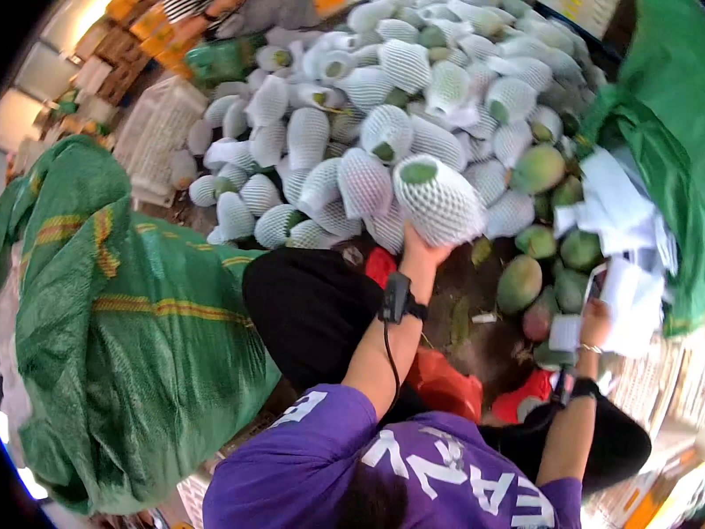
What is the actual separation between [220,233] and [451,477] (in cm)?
87.9

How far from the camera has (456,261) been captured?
710mm

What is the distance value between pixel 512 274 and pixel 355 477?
59.5 centimetres

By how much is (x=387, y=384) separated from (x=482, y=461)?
16.8 centimetres

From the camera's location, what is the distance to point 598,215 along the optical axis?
0.400 meters

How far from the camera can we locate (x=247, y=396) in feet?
1.592

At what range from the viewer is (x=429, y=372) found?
0.585 meters

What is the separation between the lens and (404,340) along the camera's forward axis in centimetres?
37.5

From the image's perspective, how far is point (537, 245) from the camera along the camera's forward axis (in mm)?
586

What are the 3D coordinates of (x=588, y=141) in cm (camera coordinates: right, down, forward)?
(56.2, -30.6, 41.3)

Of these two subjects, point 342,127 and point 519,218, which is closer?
point 519,218

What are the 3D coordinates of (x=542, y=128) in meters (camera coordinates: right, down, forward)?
(0.494, -0.367, 0.520)

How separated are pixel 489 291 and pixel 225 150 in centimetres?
97.3

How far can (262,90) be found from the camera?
0.702 meters

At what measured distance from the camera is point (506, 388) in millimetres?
626

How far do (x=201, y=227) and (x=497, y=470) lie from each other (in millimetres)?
1170

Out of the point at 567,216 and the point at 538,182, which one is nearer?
the point at 567,216

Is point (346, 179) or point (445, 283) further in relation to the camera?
point (445, 283)

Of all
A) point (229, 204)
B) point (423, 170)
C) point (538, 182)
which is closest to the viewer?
point (423, 170)

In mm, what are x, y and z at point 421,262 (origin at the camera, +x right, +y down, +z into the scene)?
(111, -3, 426)

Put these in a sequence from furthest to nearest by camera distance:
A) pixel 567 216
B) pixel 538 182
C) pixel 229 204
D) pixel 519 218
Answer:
pixel 229 204
pixel 519 218
pixel 538 182
pixel 567 216

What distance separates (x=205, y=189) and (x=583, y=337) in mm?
1199

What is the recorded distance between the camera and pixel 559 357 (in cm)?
51.6
